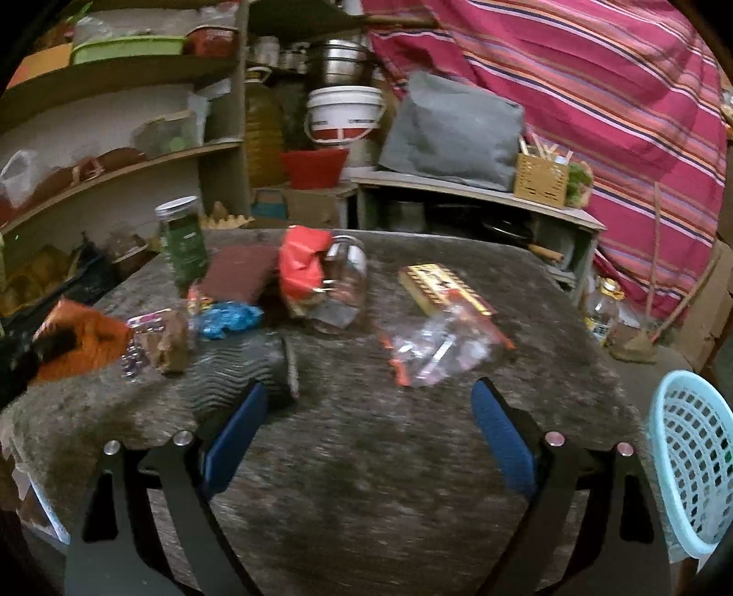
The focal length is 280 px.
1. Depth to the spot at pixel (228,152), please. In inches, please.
29.6 in
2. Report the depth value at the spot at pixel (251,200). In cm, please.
84.1 cm
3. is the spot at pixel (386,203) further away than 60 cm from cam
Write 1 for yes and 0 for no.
1
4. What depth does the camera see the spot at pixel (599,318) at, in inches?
32.2 in
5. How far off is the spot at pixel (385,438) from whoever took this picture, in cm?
17.3 cm
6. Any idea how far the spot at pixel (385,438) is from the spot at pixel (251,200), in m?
0.887 m
